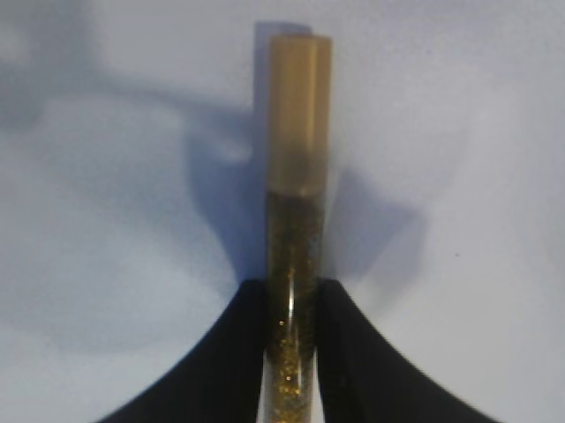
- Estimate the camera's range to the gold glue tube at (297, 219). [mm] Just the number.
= 99
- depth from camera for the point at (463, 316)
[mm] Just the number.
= 125
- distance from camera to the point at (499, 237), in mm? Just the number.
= 114
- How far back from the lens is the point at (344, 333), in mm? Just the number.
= 89
